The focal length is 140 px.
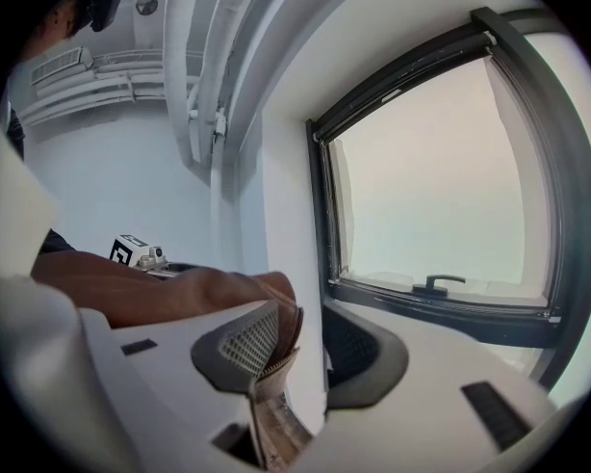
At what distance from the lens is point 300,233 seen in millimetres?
677

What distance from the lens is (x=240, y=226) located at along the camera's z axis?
1242mm

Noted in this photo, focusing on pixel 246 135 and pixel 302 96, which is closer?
pixel 302 96

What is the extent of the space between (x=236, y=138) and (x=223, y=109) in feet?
1.435

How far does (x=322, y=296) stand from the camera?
27.95 inches

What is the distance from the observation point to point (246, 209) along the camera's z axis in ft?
3.049

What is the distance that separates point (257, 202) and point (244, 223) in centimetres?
43.9

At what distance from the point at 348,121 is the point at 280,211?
0.490m

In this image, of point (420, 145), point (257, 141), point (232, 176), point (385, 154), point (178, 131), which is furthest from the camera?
point (232, 176)

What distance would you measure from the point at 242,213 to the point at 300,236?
2.223ft

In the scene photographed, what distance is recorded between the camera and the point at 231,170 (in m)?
1.218

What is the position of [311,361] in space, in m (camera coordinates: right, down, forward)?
(0.088, 0.724, 0.694)

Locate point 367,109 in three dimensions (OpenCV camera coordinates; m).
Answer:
(0.274, -0.485, 0.408)

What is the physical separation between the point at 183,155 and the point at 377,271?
1.750m

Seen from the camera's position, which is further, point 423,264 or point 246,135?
point 246,135

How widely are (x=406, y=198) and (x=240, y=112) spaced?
1.097 meters

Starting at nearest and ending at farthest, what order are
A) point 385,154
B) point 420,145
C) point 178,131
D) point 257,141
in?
1. point 420,145
2. point 385,154
3. point 257,141
4. point 178,131

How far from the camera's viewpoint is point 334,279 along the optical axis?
2.249 feet

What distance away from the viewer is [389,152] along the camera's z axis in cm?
43.9

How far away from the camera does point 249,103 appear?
0.700 metres

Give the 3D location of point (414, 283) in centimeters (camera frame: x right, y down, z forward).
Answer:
(41.6, 17.0, 41.5)

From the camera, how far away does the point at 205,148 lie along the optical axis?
3.334 feet

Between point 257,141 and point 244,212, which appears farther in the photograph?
point 244,212
